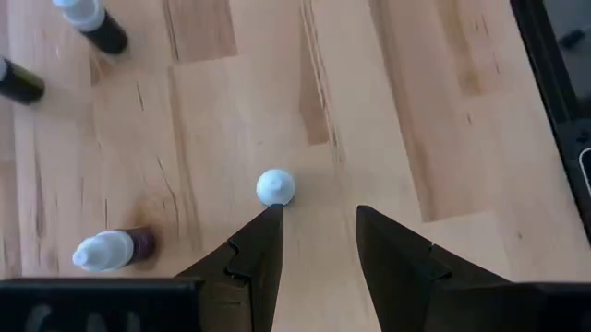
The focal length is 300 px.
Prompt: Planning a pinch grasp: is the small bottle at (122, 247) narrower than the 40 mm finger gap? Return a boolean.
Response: true

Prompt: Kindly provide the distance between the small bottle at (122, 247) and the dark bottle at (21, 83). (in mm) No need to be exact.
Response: approx. 111 mm

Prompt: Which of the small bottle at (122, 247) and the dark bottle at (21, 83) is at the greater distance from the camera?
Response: the dark bottle

